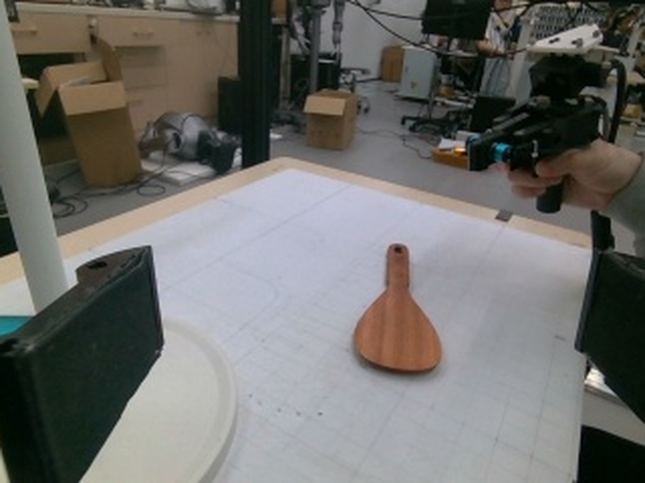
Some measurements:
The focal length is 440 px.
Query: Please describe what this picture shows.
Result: The picture shows a wooden paddle-shaped utensil lying on a white table between two black gripper fingers, with a pale round plate nearby, a hand holding a black device at the right, and a cluttered workshop behind.
Query: Depth estimate for the surface at x=502, y=341, please. Use a full sentence.
Result: The surface at x=502, y=341 is at a depth of 16.0 inches.
Query: Depth reading at the surface at x=29, y=25? Use a full sentence.
Result: The surface at x=29, y=25 lies at roughly 86.0 inches from the camera.
Query: I'd like the distance from the camera to the spatula @ x=396, y=333. Use a full sentence.
Result: Seen from the camera, the spatula @ x=396, y=333 lies at a depth of 15.3 inches.
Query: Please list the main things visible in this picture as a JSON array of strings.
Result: ["wooden paddle-shaped utensil", "white table surface", "round pale plate", "black gripper fingers", "cardboard boxes", "hand holding a black device", "white pole", "cables"]
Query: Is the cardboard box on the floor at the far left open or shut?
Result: The cardboard box at the far left is open.
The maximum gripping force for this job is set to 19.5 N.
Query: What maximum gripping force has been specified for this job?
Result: 19.5 N
